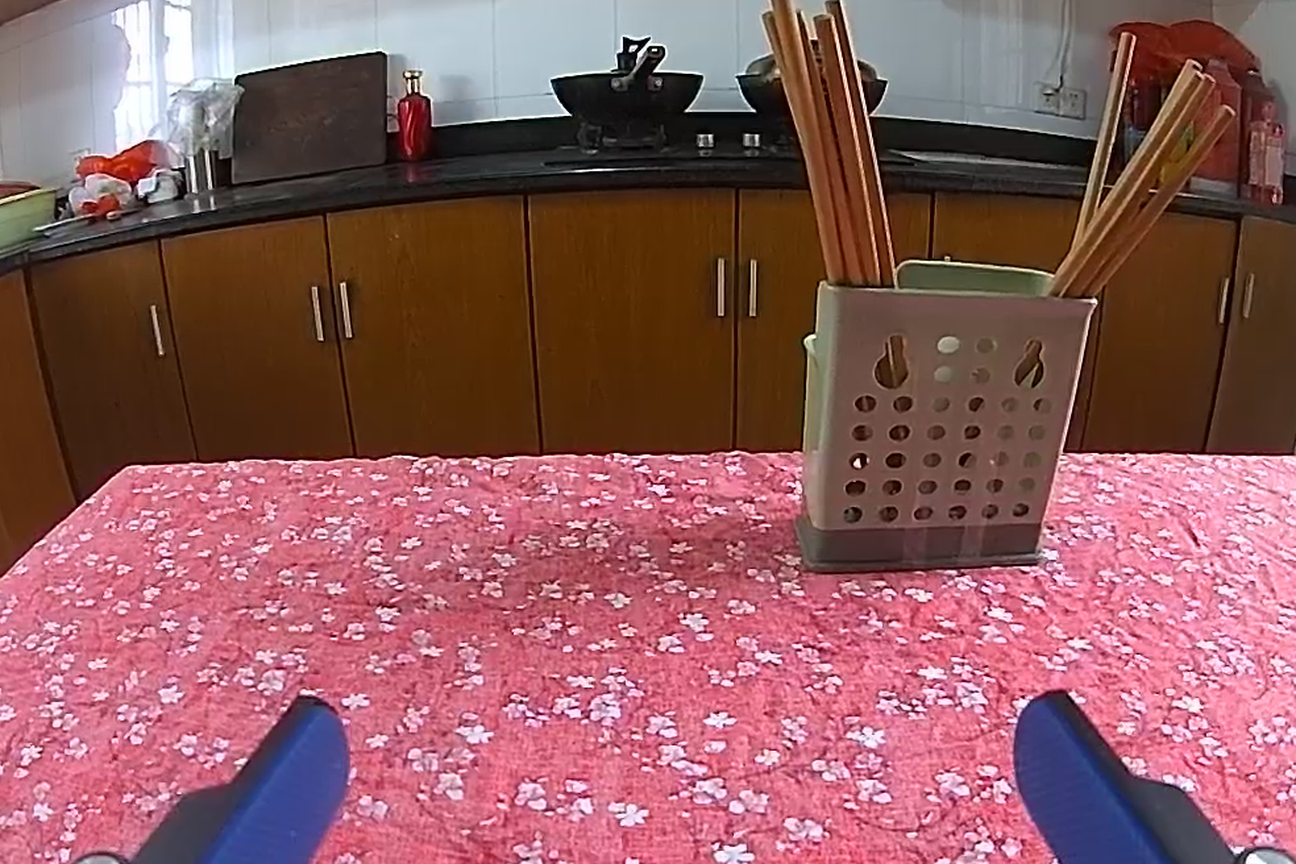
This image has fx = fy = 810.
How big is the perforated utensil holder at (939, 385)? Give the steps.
Physical size ≈ 15.6 cm
Edges: (939, 566), (952, 262)
Apparent size = √((952 - 939)² + (566 - 262)²) = 304 px
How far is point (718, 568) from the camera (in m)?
0.403
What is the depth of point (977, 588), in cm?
38.4
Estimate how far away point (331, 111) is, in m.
1.696
